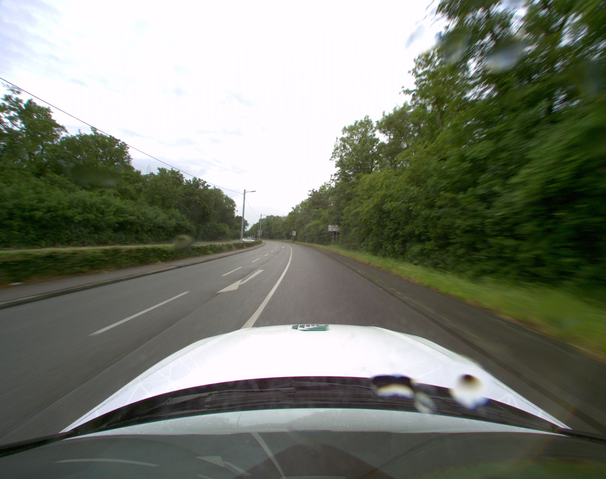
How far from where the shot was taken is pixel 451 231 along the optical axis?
8.86m

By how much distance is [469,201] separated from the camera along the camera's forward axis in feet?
25.8

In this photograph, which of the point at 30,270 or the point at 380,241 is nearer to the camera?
the point at 30,270

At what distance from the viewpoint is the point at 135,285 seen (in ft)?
25.0

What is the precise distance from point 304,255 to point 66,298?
17.3 meters

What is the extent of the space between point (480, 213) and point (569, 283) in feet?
11.0

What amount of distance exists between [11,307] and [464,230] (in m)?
13.2

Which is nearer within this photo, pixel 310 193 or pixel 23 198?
pixel 23 198

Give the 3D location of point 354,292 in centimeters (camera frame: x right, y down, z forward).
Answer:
(138, 154, 658)

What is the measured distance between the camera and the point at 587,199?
4528mm

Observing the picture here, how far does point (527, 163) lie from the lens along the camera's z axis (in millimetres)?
5478

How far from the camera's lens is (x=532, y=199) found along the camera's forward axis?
5.09 m

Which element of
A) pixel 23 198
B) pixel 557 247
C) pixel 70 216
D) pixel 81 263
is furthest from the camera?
pixel 70 216

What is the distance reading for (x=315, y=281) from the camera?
324 inches

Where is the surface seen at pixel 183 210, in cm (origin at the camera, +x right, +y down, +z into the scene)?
(-3019, -668, 5514)

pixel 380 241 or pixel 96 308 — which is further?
pixel 380 241

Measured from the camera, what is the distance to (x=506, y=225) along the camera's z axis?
24.2 feet

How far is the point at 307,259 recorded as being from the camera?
17472 millimetres

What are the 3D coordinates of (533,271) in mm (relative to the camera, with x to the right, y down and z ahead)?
(5635, 817, 5653)

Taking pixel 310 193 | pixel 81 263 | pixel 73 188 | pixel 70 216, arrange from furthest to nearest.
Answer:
pixel 310 193 → pixel 73 188 → pixel 70 216 → pixel 81 263

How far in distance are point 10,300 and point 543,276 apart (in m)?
13.1

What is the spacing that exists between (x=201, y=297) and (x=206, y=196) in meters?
61.4

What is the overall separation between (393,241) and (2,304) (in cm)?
1541
